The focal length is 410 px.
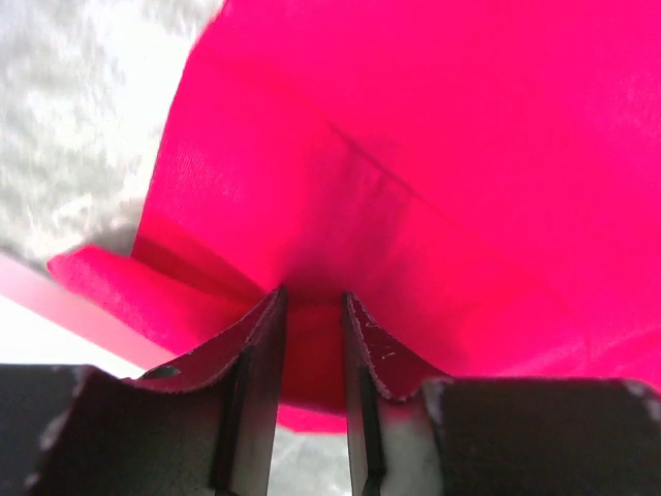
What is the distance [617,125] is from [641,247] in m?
0.048

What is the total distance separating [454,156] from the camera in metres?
0.133

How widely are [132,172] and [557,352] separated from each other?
17.4cm

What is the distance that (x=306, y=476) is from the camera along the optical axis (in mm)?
208

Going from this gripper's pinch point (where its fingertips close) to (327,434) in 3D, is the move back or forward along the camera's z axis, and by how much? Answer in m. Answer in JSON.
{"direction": "forward", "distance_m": 0.044}

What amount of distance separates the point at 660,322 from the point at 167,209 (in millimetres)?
190

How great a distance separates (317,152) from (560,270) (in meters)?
0.100

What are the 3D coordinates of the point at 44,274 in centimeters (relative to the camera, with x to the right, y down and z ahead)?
(-10.5, 0.9, 14.7)

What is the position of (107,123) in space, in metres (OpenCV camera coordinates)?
(-0.069, -0.039, 0.124)

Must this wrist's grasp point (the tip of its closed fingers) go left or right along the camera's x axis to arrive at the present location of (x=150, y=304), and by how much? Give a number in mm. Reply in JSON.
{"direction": "left", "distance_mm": 58}

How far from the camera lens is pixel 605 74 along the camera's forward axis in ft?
0.400

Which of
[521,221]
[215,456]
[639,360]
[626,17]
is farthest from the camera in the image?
[639,360]

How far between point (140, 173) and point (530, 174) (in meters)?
0.129

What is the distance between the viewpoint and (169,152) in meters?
0.129

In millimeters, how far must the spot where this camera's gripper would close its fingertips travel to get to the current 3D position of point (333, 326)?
17

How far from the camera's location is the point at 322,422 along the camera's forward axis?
0.176 metres

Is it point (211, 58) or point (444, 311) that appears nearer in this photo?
point (211, 58)

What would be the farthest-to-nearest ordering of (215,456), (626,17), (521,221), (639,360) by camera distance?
(639,360) > (521,221) > (626,17) > (215,456)

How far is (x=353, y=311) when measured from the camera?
4.68 inches

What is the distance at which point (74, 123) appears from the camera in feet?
0.408

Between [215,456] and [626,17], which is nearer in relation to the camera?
[215,456]

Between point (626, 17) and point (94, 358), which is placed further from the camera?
point (94, 358)

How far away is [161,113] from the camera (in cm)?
12.3

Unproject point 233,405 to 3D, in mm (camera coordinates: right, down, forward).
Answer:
(-17, 27, 71)

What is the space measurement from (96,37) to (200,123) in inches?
1.40

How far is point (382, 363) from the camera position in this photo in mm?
82

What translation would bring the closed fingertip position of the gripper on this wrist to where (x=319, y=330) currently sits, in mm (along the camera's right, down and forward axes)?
(2, 13, 8)
